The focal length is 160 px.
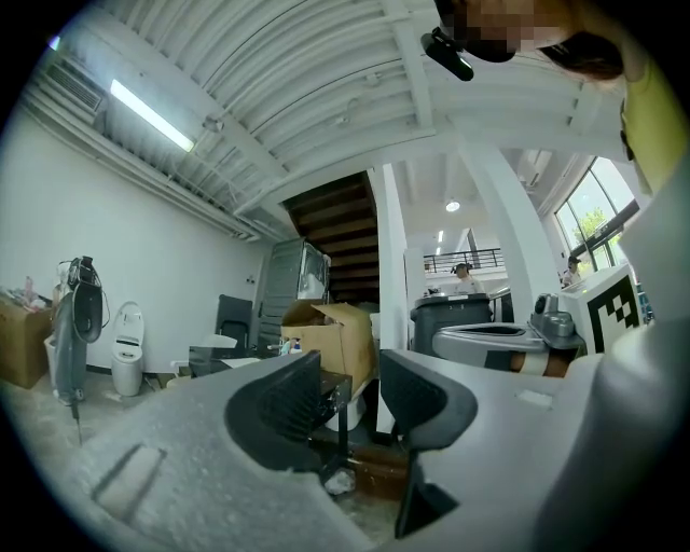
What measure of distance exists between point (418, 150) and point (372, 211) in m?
0.90

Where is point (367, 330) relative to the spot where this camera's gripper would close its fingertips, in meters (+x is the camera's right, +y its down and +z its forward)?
(0.145, 0.381, 1.084)

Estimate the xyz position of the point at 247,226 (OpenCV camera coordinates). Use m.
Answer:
(-1.674, -0.785, 2.437)

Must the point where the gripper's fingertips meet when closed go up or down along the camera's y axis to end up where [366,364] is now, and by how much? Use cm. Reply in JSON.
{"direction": "down", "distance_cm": 57.5}

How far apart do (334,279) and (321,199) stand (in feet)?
4.60

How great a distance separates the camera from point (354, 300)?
10.017 ft

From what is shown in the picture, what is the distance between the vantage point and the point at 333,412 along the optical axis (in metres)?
0.62

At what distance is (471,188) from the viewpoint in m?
4.65

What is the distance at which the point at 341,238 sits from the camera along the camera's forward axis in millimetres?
2432

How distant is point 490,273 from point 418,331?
6.63m

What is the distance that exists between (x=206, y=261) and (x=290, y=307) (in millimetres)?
2162

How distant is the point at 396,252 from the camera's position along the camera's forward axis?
1.37 meters

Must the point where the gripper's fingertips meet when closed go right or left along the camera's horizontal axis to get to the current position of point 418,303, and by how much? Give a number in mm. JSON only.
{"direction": "right", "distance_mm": 503}

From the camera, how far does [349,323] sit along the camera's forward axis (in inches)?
37.18

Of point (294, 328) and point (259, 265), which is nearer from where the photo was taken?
point (294, 328)

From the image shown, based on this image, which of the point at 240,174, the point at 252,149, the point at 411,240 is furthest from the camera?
the point at 411,240

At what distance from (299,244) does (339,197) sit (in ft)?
2.81

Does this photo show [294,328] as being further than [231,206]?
No

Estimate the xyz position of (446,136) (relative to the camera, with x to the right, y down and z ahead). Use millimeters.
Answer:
(871, -1200, 1033)

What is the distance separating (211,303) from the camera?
2.15 m

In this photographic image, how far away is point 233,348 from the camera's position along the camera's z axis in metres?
1.09

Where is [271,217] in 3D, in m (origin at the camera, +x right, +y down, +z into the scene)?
(-1.266, -0.942, 2.498)

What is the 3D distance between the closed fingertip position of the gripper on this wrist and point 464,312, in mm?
1106

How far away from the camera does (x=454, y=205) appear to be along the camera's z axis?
209.37 inches

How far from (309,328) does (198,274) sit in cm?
232.5

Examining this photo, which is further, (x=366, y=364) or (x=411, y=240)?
(x=411, y=240)

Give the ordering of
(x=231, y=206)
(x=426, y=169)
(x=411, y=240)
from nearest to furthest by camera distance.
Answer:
(x=231, y=206) → (x=426, y=169) → (x=411, y=240)
